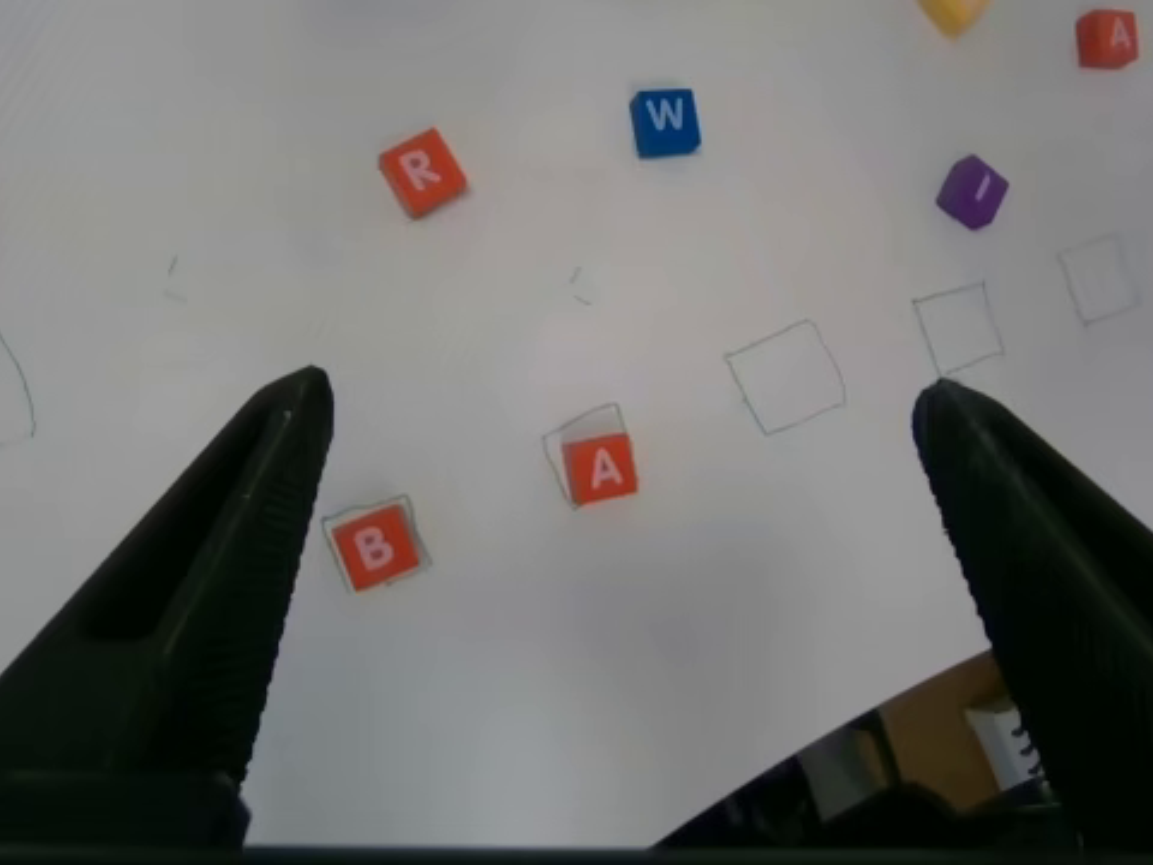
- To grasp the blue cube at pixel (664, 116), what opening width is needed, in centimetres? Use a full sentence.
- Width-wise, the blue cube at pixel (664, 116) comes in at 3.2 centimetres.
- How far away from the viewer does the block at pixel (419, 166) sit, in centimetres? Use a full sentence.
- Looking through the camera, the block at pixel (419, 166) is about 35.3 centimetres away.
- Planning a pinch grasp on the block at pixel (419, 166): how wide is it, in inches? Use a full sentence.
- The estimated width of the block at pixel (419, 166) is 1.2 inches.
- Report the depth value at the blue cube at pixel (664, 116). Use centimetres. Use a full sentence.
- Seen from the camera, the blue cube at pixel (664, 116) lies at a depth of 38.7 centimetres.
